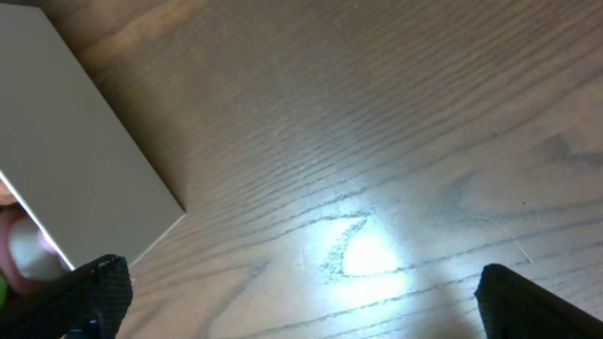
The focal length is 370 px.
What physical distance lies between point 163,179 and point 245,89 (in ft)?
0.33

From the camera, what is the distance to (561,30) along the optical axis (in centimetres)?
21.2

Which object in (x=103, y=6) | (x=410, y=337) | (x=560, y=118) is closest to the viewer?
(x=560, y=118)

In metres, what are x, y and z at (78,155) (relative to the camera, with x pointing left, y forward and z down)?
(0.140, 0.231, -0.009)

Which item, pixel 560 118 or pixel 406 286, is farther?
pixel 406 286

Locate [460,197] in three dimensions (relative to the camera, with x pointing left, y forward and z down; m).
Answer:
(-0.109, 0.254, 0.019)

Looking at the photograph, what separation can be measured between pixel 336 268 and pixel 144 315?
0.18 m

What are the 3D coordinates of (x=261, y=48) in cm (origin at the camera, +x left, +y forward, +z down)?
(2.7, 24.5, -8.1)

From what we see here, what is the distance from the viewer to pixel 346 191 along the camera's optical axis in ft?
0.88

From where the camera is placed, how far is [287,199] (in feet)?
0.91

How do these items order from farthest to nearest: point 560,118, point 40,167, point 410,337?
point 410,337 → point 560,118 → point 40,167

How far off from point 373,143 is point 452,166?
55 mm

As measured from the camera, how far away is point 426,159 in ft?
0.82

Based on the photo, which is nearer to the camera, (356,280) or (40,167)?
(40,167)

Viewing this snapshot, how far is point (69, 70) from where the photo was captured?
258 mm

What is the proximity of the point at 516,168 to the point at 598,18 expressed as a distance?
0.10 m

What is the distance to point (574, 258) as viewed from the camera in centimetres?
25.4

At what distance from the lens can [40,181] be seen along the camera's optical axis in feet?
0.66

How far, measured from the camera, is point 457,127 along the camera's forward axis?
24.0 cm

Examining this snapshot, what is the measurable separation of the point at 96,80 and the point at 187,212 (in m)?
0.12

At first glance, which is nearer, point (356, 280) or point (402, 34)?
point (402, 34)

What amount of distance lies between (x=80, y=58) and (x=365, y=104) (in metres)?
0.21

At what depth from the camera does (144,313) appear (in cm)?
33.6
